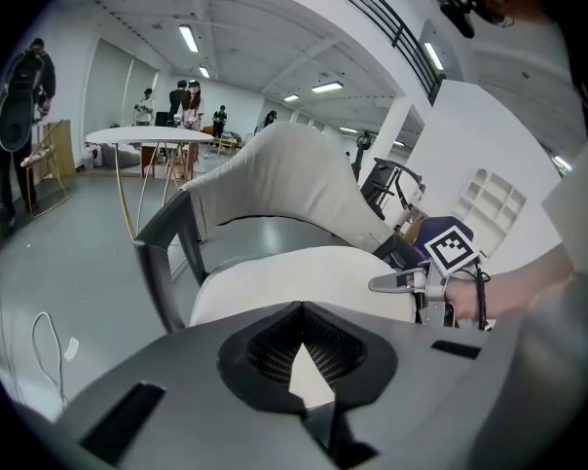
> Determine whether pixel (199, 238) is positioned at a distance of less than 4 inches from the camera. Format: JSON
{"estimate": false}
> What's the depth of pixel (215, 148) in this frame, in inches? Format: JSON
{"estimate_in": 161.4}
> Determine whether pixel (368, 104) or pixel (319, 157) is closer to the camera. Format: JSON
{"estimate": "pixel (319, 157)"}
